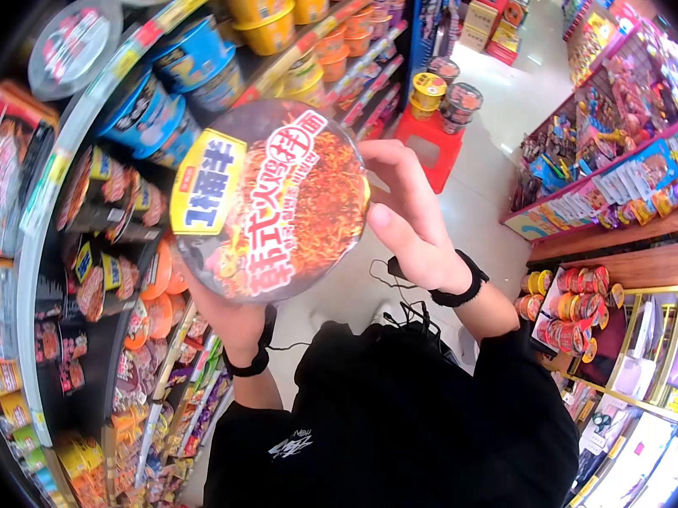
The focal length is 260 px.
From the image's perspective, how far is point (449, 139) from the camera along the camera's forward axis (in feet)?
3.44

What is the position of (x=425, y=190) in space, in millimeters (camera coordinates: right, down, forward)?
(60, -44, 172)

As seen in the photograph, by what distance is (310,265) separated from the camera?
0.532ft

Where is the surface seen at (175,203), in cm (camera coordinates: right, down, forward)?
(-12.8, -4.0, 17.1)

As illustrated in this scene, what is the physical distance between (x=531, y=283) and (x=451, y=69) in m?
1.17

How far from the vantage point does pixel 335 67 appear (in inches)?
27.01

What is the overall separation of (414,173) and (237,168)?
124mm

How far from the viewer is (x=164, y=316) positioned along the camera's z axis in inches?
21.67

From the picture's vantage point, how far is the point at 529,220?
109.6cm

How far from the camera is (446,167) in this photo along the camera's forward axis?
1.31m

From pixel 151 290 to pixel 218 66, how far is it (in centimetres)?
46.8

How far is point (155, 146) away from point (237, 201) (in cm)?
30.5

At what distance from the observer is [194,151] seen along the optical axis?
6.66 inches

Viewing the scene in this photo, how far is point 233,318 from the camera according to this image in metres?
0.22

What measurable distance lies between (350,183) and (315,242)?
0.140 ft

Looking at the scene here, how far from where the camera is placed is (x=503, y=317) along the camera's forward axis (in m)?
0.30

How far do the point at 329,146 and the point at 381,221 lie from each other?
0.06 m

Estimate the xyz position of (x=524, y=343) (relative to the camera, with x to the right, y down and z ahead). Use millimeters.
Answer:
(233, 113, 253)
